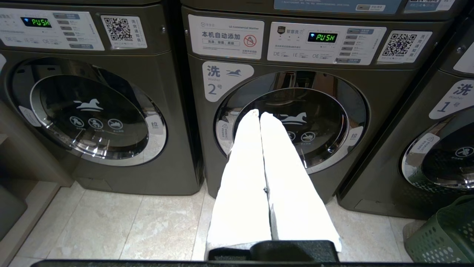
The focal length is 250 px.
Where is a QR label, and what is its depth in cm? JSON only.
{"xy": [124, 29], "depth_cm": 63.3}
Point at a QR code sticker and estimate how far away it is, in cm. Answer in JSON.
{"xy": [397, 46], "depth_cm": 61.9}
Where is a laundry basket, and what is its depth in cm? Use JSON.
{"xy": [440, 243], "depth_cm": 95.0}
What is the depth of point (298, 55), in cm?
64.1
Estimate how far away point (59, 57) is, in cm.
70.1
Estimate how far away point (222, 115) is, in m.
0.84
